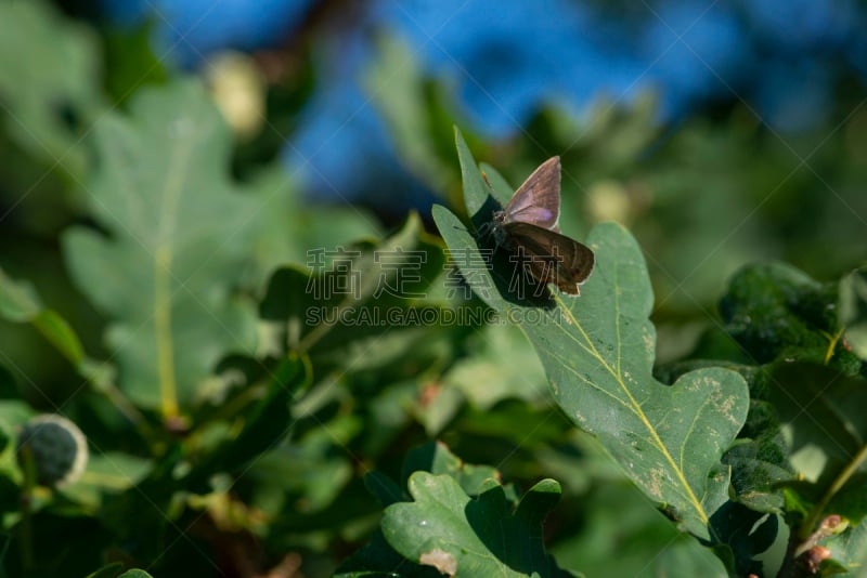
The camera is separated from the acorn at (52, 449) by 31.2 cm.
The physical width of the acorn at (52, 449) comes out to 1.6 cm.
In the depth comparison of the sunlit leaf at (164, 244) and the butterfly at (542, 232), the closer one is the butterfly.
